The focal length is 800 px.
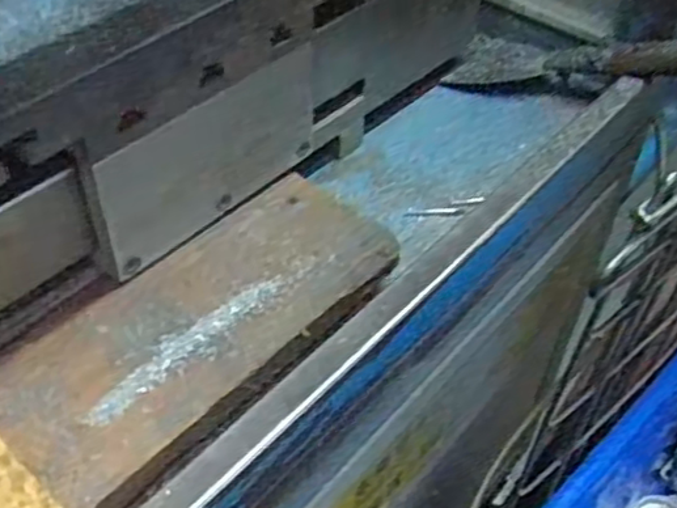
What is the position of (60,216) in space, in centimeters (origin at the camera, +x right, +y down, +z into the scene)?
(-16.0, -2.2, 46.6)

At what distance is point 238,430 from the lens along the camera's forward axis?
0.434m

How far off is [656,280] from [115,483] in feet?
1.245

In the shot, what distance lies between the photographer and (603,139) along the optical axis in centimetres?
66.0

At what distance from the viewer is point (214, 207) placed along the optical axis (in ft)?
1.769

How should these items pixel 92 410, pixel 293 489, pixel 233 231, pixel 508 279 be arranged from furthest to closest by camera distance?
pixel 508 279, pixel 233 231, pixel 293 489, pixel 92 410

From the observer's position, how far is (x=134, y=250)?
1.645 ft

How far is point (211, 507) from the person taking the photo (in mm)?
419

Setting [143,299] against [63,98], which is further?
[143,299]

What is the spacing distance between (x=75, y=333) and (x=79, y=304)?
0.023 meters

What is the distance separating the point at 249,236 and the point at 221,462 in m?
0.173

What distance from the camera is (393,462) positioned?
636mm

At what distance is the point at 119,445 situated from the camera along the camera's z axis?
0.431 meters

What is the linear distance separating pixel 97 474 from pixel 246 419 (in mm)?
81

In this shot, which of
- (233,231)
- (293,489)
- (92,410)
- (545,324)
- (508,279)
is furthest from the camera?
(545,324)

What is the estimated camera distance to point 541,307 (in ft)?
2.628

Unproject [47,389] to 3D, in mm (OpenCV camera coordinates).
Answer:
(-163, 76, 452)

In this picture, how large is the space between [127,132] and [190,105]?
0.046 metres

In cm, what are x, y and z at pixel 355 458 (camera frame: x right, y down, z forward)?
(1.2, 14.3, 56.1)

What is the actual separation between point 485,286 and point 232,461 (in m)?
0.261

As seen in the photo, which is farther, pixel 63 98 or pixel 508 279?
pixel 508 279

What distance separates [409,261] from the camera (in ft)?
1.777
